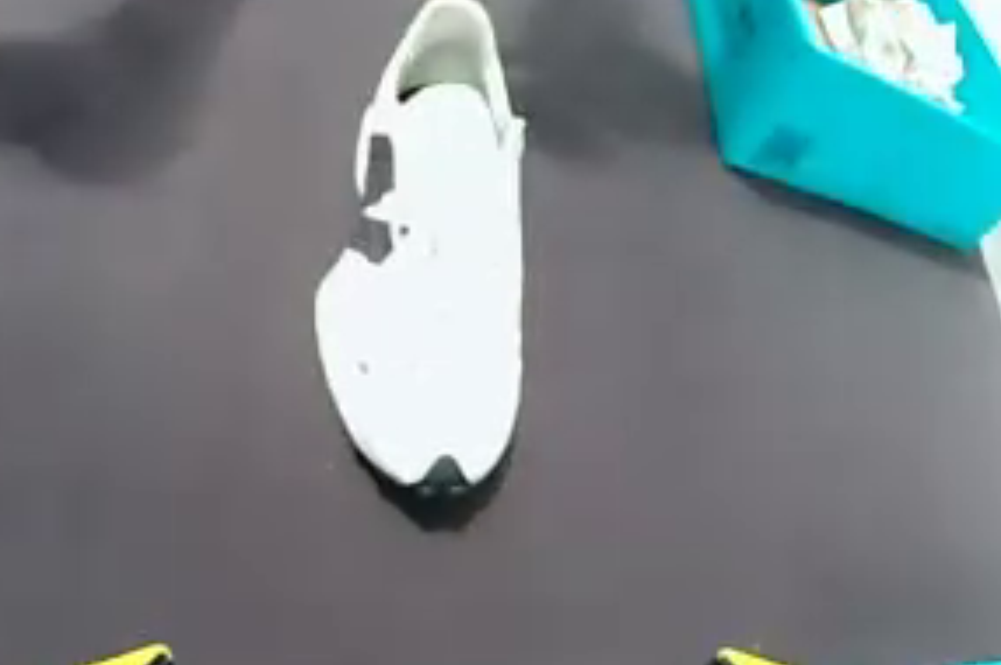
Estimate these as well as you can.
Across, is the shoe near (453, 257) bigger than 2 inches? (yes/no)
Yes

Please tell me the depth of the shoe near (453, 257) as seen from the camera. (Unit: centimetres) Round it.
36 centimetres

